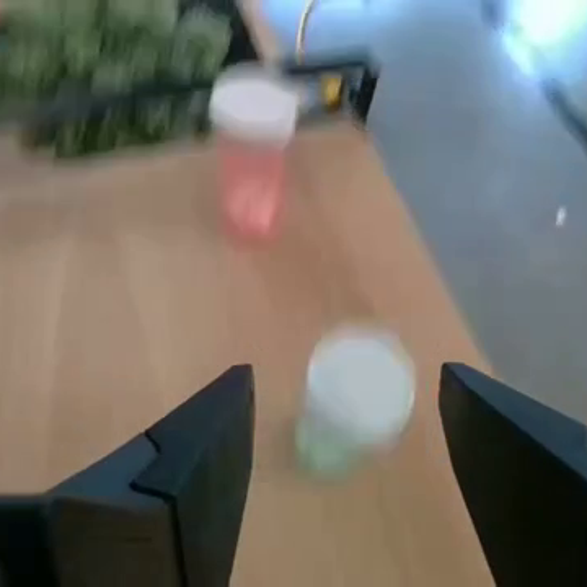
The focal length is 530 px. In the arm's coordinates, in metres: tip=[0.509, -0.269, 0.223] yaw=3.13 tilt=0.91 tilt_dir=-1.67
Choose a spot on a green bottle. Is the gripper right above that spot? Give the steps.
Green bottle: pixel (348, 400)
Spot straight below the gripper: (345, 405)
Gap right in the picture ~ 0.001 m
Gap up in the picture ~ 0.001 m
Picture right, in the arm's axes = (cos(yaw), sin(yaw)) = (cos(3.13), sin(3.13)) = (-1.000, 0.012)
Picture up, in the arm's axes = (-sin(yaw), cos(yaw)) = (-0.012, -1.000)
Move = gap right * picture right + gap up * picture up = 0.001 * (-1.000, 0.012) + 0.001 * (-0.012, -1.000) = (-0.001, -0.001) m
New position = tip + move = (0.509, -0.269) + (-0.001, -0.001) = (0.508, -0.270) m
Length of the move = sqrt((-0.001)**2 + (-0.001)**2) = 0.001 m
Lined up (within 0.02 m)? 0.001 < 0.02, so yes
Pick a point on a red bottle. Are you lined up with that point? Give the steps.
Red bottle: pixel (253, 155)
Spot straight below the gripper: (345, 405)
Gap right in the picture ~ -0.025 m
Gap up in the picture ~ 0.091 m
Picture right, in the arm's axes = (cos(yaw), sin(yaw)) = (cos(3.13), sin(3.13)) = (-1.000, 0.012)
Picture up, in the arm's axes = (-sin(yaw), cos(yaw)) = (-0.012, -1.000)
Move = gap right * picture right + gap up * picture up = -0.025 * (-1.000, 0.012) + 0.091 * (-0.012, -1.000) = (0.024, -0.091) m
New position = tip + move = (0.509, -0.269) + (0.024, -0.091) = (0.533, -0.360) m
Length of the move = sqrt(0.024**2 + (-0.091)**2) = 0.094 m
Lined up (within 0.02 m)? 0.094 >= 0.02, so no
